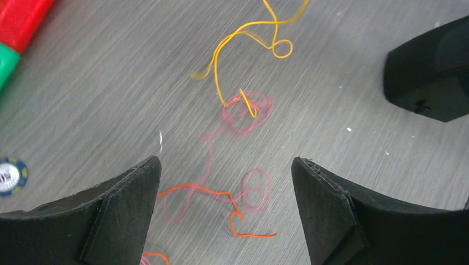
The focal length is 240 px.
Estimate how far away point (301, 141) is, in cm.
30.3
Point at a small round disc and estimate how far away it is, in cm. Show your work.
Location: (14, 170)
Edge pixels: (14, 158), (14, 194)
Apparent span = 194 - 158 = 36 px
True span: about 3.7 cm
Depth = focal length * true span / apparent span = 240 * 3.7 / 36 = 24.7 cm
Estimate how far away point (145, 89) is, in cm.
28.5
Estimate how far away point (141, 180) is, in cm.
11.5
